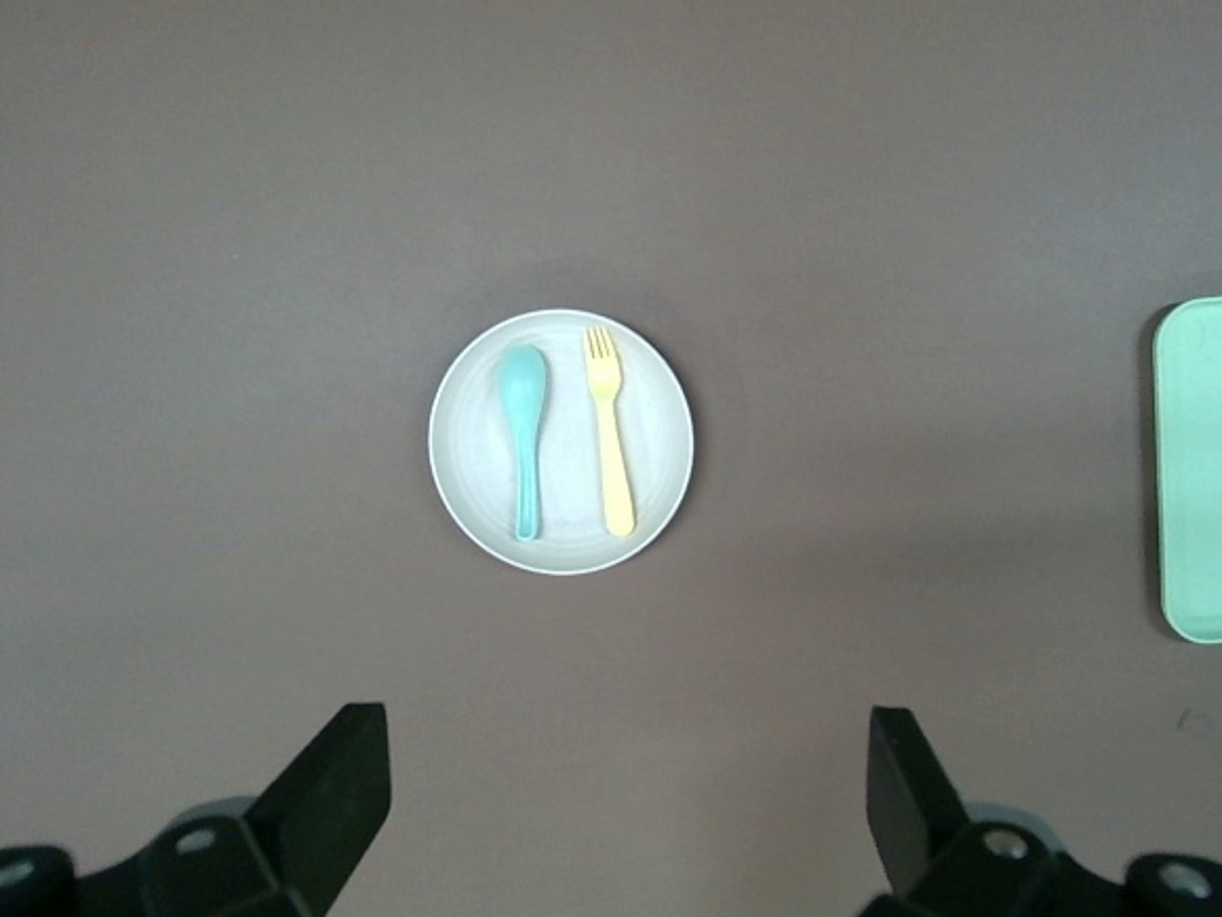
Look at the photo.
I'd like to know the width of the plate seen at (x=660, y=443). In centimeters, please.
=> 20.1 cm
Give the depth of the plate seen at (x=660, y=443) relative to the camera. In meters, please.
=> 0.624 m
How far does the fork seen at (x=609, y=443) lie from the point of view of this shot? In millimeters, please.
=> 622 mm
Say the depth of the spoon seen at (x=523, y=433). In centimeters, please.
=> 61.9 cm
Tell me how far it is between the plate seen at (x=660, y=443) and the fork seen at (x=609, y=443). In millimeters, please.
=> 38 mm
